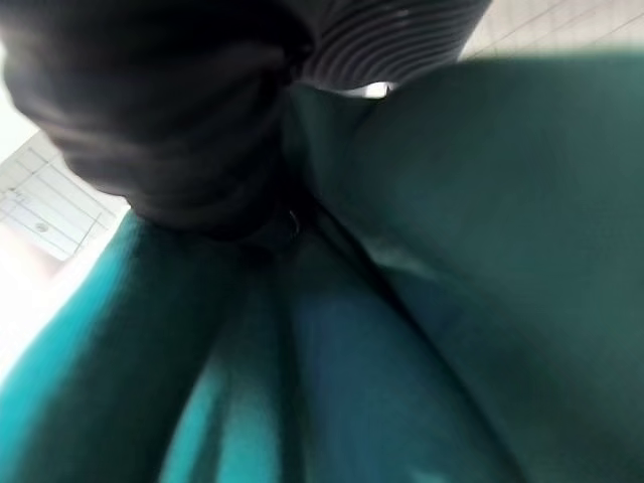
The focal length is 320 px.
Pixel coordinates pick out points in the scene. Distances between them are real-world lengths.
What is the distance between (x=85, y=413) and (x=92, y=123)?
0.148 ft

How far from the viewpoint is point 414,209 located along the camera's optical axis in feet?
0.211

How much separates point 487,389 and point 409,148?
0.049 m

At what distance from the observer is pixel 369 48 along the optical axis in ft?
0.246

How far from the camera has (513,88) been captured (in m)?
0.052

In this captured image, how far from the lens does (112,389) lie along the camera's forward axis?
0.175 ft

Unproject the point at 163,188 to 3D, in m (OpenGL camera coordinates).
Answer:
(-0.028, 0.013, -0.063)

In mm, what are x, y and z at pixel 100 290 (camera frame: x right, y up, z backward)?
(-39, -7, -60)

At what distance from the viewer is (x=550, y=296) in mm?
51

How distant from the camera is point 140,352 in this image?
0.191 ft

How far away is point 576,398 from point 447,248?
3.1 centimetres

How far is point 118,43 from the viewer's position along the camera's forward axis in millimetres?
39

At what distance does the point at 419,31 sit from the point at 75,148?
0.078m

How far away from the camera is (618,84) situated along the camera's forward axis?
43mm

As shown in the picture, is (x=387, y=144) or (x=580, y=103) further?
(x=387, y=144)

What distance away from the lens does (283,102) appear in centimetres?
5.9

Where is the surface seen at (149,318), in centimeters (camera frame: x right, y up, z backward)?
(-3.0, -1.2, -6.2)

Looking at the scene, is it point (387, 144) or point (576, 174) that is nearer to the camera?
point (576, 174)

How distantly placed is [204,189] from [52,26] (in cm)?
3.1

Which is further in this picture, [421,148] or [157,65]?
[421,148]

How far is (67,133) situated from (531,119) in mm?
75
